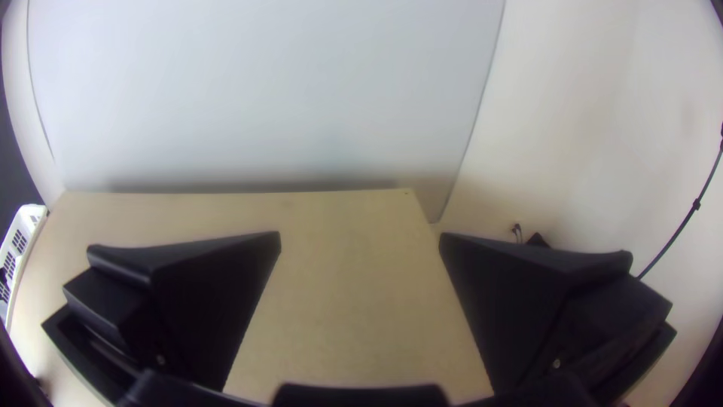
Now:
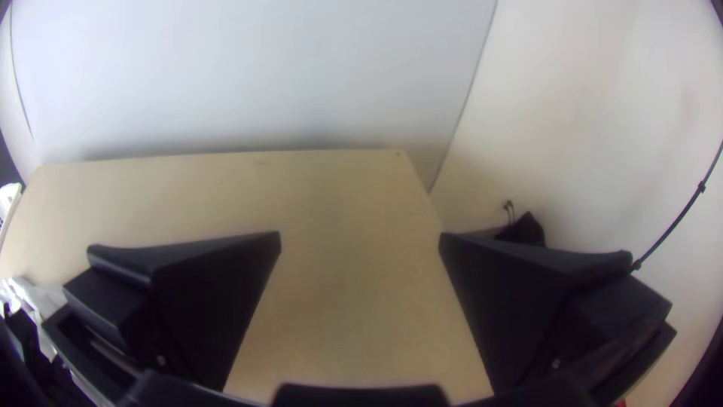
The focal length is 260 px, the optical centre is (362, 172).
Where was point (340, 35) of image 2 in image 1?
[351, 80]
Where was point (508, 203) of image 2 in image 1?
[516, 226]
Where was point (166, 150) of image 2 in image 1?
[190, 181]
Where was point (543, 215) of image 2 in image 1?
[550, 235]
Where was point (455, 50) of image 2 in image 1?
[458, 88]
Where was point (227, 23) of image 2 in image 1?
[246, 69]
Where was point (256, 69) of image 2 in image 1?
[274, 112]
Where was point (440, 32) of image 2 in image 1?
[444, 72]
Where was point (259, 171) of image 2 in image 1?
[280, 209]
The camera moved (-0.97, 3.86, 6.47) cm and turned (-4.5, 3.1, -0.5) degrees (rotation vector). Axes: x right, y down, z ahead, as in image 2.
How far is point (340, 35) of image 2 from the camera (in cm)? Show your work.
In image 1: (351, 80)
Lens distortion: too large to triangulate
Depth ≈ 56.0 cm
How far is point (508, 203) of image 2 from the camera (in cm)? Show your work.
In image 1: (516, 226)
Lens distortion: too large to triangulate
Depth ≈ 124.2 cm
